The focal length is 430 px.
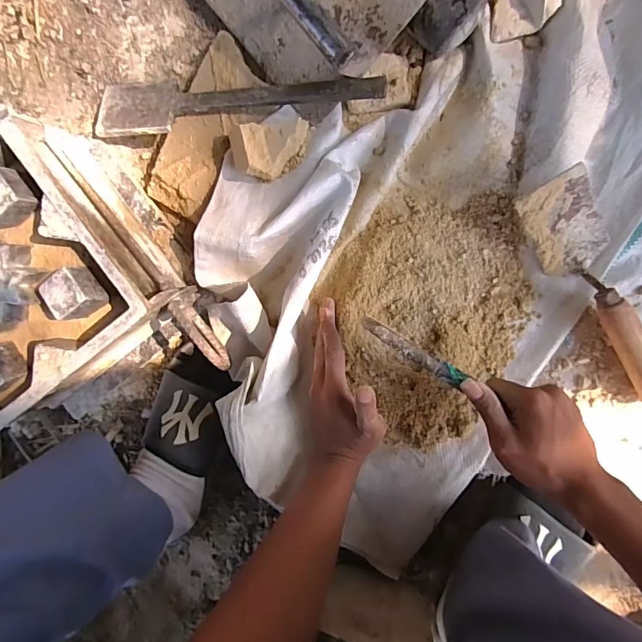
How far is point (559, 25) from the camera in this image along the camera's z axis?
1.376 feet

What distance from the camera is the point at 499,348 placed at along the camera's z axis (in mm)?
492

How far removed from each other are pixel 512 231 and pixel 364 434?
27.8cm

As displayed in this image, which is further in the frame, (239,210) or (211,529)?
(211,529)

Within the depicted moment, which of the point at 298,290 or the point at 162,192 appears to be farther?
the point at 162,192

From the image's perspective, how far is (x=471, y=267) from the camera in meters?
0.49

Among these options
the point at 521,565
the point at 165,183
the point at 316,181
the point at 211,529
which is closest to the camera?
the point at 521,565

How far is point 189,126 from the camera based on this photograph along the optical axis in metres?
0.46

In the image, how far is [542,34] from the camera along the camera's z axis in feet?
1.44

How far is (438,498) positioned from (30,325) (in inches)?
18.94

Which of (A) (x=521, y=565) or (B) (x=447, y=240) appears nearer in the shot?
(A) (x=521, y=565)

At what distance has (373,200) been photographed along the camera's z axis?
1.513 ft

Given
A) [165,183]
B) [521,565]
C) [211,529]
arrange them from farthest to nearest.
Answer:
[211,529], [165,183], [521,565]

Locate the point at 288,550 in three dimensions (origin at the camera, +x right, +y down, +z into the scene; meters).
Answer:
(-0.028, 0.195, 0.369)

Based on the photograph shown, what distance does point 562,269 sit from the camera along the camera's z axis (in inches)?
18.44

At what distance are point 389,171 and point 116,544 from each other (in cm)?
45.0

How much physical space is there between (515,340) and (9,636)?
1.680 ft

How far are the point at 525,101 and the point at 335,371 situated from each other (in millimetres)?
352

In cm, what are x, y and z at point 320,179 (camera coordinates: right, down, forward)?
(-0.1, -14.6, 43.3)

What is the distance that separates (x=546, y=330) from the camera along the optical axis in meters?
0.48

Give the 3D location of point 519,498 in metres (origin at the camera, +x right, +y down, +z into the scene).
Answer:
(0.209, 0.186, 0.462)

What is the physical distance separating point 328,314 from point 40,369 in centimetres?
28.4

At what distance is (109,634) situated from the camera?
1.867 feet
